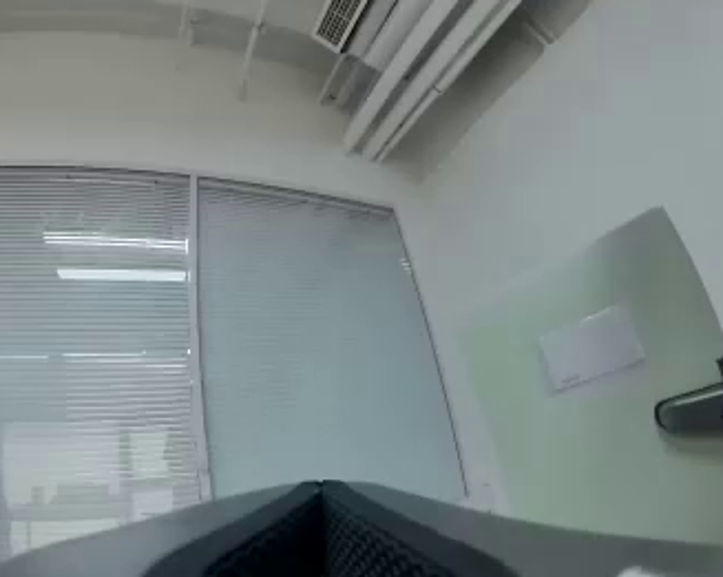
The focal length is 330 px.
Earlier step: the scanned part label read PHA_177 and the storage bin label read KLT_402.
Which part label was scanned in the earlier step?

The scanned part label was PHA_177.

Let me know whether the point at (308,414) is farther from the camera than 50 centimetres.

Yes

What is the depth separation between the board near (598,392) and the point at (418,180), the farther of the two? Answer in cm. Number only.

103.8

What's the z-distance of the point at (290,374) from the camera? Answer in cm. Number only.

116.7

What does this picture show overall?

It is a tilted indoor view of white walls, a window-like panel with blinds, ceiling pipes and a pale green panel with a white rectangle on it, with a dark gripper at the bottom edge.

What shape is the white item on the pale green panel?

Rectangular

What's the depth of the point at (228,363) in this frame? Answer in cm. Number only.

106.9

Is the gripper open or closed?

It looks closed

